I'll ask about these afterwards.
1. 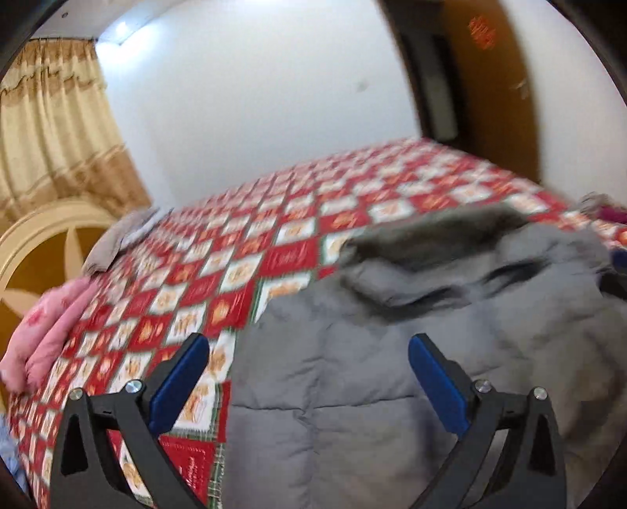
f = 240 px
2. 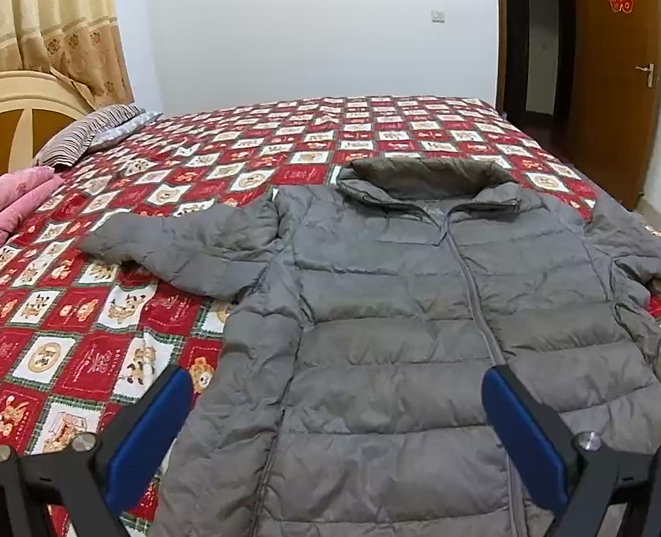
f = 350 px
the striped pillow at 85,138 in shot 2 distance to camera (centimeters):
110.5
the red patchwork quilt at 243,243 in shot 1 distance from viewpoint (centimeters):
55.3
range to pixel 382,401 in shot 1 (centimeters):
14.9
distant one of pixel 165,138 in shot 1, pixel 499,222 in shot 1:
pixel 165,138 in shot 1
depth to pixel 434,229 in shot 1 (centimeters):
26.8
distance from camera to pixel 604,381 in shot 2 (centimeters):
20.7
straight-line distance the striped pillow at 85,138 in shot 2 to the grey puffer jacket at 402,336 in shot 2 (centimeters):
148.8
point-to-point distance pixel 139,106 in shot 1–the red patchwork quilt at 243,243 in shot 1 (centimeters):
238.3
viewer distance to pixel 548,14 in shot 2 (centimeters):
256.4
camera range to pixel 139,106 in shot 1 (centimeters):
154.6
